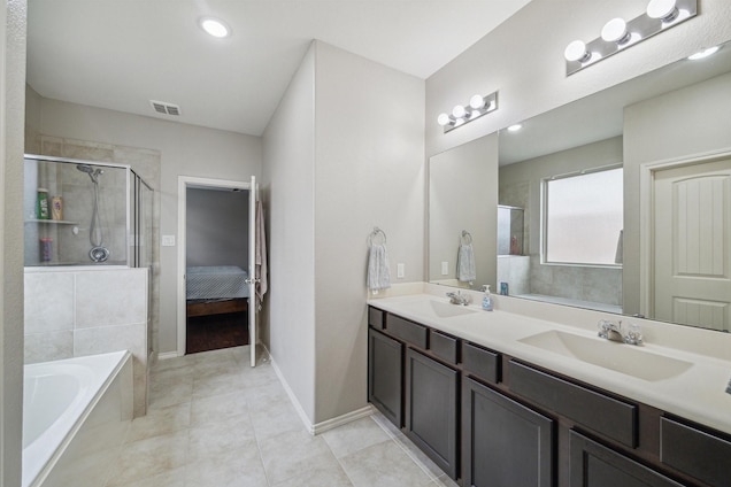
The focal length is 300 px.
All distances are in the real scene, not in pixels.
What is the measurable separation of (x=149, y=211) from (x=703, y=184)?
4258 mm

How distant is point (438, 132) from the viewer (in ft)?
7.94

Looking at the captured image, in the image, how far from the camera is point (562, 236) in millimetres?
1681

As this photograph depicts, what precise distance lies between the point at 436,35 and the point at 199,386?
347 cm

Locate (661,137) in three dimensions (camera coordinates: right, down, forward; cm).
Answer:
(128, -46, 128)

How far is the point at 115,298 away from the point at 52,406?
71 cm

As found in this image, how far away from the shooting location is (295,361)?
240cm

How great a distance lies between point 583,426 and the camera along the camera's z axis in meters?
1.02

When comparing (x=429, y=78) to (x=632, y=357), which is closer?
(x=632, y=357)

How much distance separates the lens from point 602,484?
96 cm

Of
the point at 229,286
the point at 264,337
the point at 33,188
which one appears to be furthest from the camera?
the point at 229,286

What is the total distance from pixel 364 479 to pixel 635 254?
5.95 feet

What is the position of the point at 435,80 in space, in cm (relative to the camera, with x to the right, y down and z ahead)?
(57, -134, 245)

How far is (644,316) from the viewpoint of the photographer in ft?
4.32

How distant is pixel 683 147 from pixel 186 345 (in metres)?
4.69

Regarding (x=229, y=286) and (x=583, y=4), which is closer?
(x=583, y=4)

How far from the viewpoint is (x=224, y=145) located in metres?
3.65

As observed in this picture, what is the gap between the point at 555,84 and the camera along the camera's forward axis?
1638mm

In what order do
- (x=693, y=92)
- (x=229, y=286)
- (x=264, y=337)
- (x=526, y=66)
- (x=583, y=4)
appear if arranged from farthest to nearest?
(x=229, y=286) → (x=264, y=337) → (x=526, y=66) → (x=583, y=4) → (x=693, y=92)

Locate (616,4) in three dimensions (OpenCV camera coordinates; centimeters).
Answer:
(117, -112, 139)

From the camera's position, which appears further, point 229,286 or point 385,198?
point 229,286

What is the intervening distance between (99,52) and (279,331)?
264cm

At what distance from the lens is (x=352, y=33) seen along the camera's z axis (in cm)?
197
